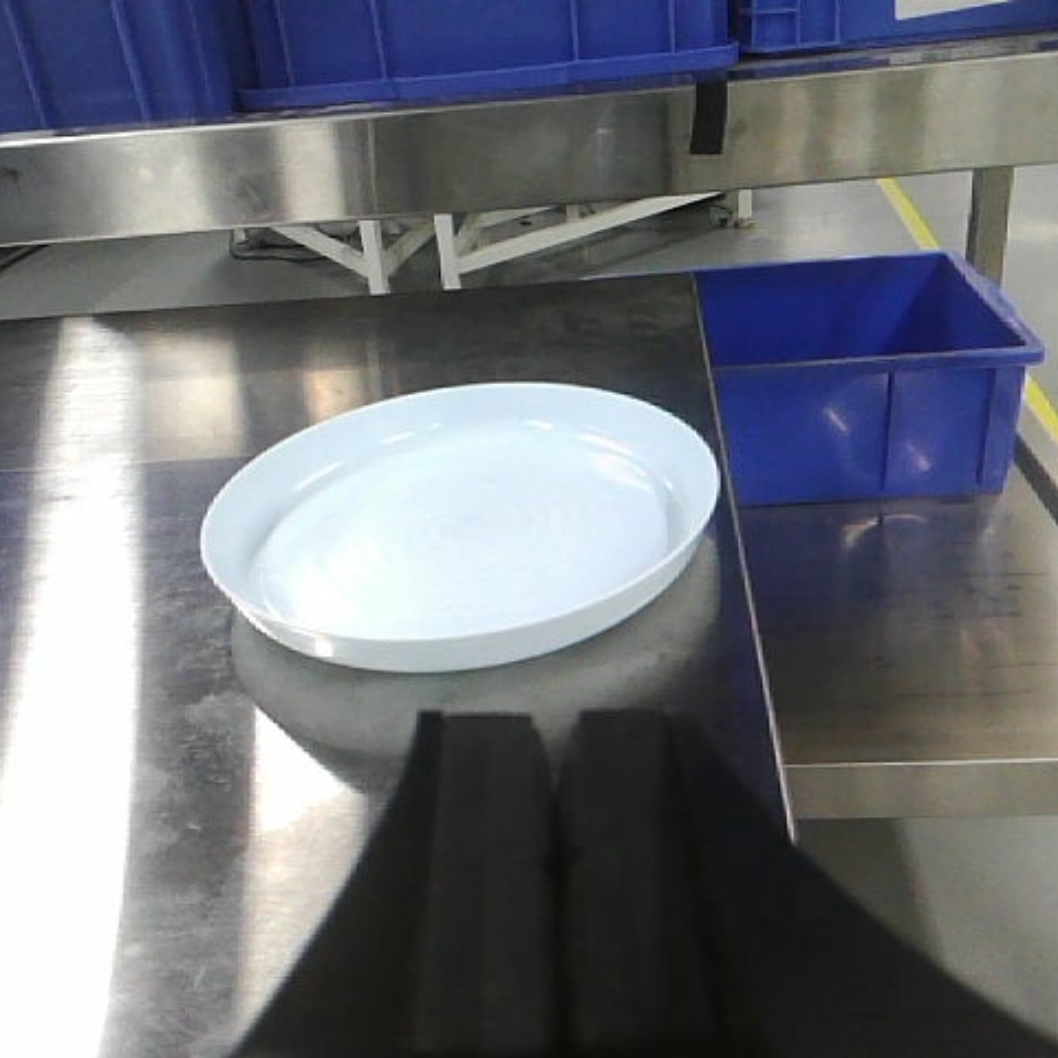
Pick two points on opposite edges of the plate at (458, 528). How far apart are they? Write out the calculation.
True size ≈ 17.3 cm
Edges: (213, 577), (717, 477)
Size in pixels = √((717 - 213)² + (577 - 477)²) = 514 px
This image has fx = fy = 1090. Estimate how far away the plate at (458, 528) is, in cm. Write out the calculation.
Distance from the camera = focal length · true size / size in pixels = 1090 · 17.3 / 514 = 36.7 cm
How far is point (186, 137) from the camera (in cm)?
61.4
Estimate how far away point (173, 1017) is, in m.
0.23
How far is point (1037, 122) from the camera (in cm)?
56.8
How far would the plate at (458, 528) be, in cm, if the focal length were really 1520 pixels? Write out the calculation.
Distance from the camera = focal length · true size / size in pixels = 1520 · 17.3 / 514 = 51.2 cm
